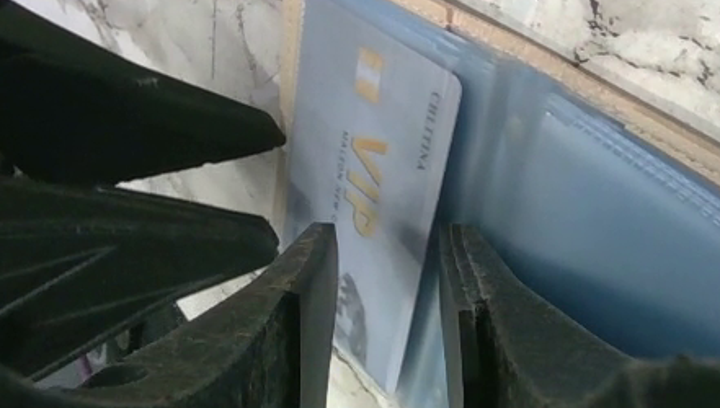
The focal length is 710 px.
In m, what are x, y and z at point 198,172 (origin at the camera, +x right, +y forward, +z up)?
(-0.060, 0.271, 0.012)

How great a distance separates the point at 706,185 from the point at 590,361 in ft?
0.15

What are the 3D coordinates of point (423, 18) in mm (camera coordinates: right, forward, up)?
(14, 149, 40)

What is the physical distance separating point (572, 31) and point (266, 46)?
0.368 feet

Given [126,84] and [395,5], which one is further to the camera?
[126,84]

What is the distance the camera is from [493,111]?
0.449 ft

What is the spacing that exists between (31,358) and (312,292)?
0.336ft

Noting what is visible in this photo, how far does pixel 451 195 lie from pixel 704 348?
0.195ft

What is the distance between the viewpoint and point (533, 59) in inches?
5.03

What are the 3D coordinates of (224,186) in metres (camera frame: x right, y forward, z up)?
(-0.047, 0.254, 0.006)

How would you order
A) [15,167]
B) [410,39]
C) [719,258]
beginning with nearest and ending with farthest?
[719,258] → [410,39] → [15,167]

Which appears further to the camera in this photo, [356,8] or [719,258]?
[356,8]

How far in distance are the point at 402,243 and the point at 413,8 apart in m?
0.05

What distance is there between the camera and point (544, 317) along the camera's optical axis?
93mm

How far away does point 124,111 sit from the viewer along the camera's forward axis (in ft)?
0.62

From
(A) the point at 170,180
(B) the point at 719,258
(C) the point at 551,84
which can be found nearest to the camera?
(B) the point at 719,258

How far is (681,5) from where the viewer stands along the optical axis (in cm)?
10.2

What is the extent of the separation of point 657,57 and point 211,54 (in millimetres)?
169

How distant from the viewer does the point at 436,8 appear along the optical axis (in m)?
0.14

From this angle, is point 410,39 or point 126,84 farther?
point 126,84

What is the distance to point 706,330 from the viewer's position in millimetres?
109

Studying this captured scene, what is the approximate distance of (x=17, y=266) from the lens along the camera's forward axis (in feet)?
0.55

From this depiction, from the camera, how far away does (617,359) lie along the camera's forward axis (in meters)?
0.08
